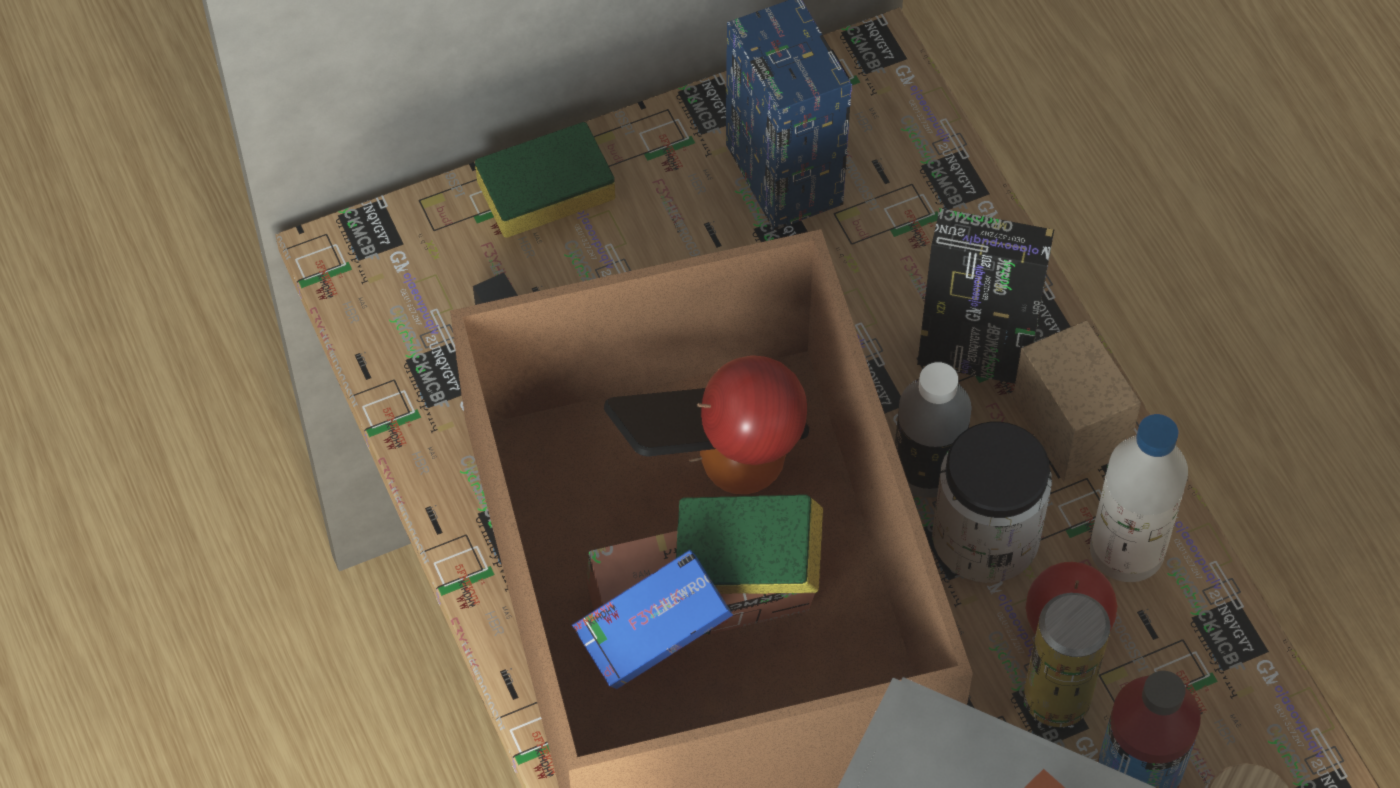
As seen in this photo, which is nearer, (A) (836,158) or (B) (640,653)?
(B) (640,653)

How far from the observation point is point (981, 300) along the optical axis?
2353mm

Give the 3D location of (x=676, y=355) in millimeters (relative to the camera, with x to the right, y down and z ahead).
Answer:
(-19, -32, 2413)

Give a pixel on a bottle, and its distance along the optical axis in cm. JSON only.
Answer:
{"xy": [1152, 730], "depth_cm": 215.6}

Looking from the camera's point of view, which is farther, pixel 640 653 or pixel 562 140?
pixel 562 140

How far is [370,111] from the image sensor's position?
2468 millimetres

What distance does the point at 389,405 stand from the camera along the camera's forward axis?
8.001 feet

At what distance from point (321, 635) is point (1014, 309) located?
100.0cm

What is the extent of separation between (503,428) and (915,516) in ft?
1.321

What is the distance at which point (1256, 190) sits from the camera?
3334mm

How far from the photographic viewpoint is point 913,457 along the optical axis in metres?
2.346

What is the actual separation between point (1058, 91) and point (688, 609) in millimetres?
1408

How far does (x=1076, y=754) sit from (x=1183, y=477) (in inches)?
15.05

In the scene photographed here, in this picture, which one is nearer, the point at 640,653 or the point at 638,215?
the point at 640,653

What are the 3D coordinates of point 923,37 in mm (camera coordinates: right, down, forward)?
(262, -418, 3446)

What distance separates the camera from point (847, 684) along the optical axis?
7.559 ft

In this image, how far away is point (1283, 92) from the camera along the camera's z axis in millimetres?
3404

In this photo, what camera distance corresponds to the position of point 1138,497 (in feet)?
7.347
